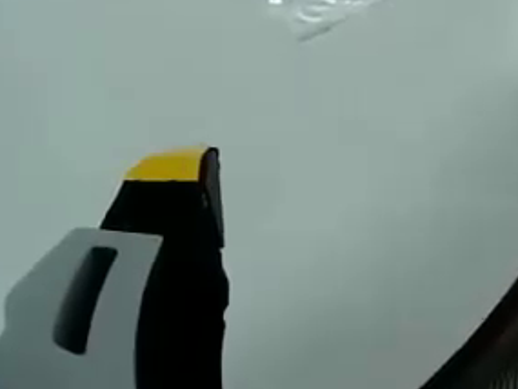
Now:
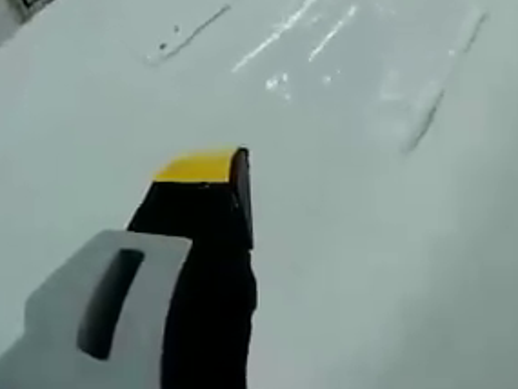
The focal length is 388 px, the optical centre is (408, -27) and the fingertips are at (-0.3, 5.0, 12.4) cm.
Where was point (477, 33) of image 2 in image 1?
out of view
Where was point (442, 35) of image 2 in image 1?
out of view
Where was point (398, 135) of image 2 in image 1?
[296, 30]
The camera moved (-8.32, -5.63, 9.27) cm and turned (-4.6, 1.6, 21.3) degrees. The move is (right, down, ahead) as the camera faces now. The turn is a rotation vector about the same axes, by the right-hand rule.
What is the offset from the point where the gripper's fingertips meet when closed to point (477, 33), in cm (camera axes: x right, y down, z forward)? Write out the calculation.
Same point in image 1: out of view, so can't triangulate
Depth by eye ≈ 34.2 cm
Right of the camera ≈ 6.2 cm
Down from the camera ≈ 5.5 cm
From the fingertips = (right, down, depth) - fingertips = (6.2, 5.5, 34.2) - (-0.3, 5.0, 12.4) = (6.5, 0.5, 21.8) cm
If I closed now, would that point be between the fingertips? no
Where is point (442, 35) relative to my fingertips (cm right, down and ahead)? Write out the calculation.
Same point in image 1: out of view, so can't triangulate
Depth by eye ≈ 34.9 cm
Right of the camera = (x - centre x) × depth / focal length = (442 - 408) × 34.9 / 388 = 3.1 cm
Down from the camera = (y - centre y) × depth / focal length = (35 - (-27)) × 34.9 / 388 = 5.6 cm
From the fingertips = (right, down, depth) - fingertips = (3.1, 5.6, 34.9) - (-0.3, 5.0, 12.4) = (3.4, 0.6, 22.5) cm
If I closed now, would that point be between the fingertips? no
